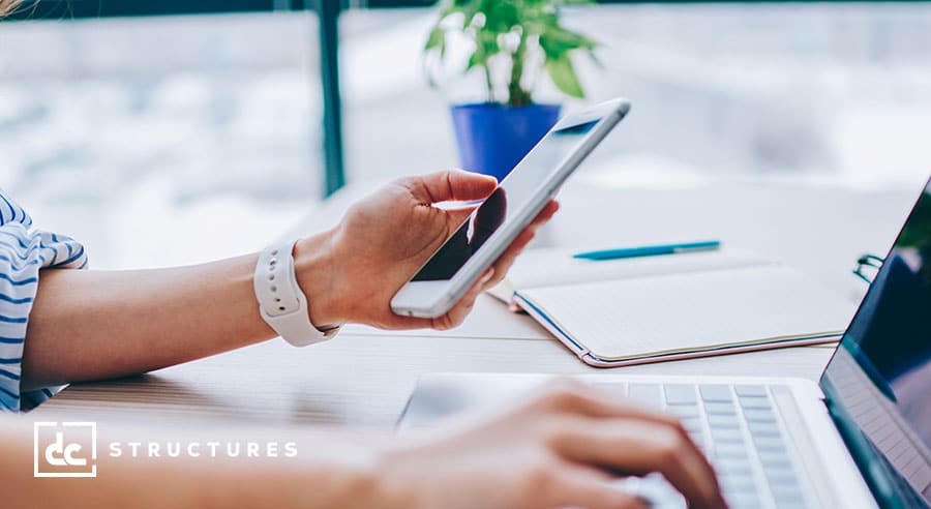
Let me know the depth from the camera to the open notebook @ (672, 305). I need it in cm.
74.9 cm

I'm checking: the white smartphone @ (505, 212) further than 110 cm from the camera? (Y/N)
N

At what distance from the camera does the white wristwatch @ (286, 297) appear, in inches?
26.5 in

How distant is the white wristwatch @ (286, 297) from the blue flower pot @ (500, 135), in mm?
379 mm

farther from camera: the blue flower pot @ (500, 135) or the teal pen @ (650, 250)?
the blue flower pot

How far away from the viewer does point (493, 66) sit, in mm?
1052 mm

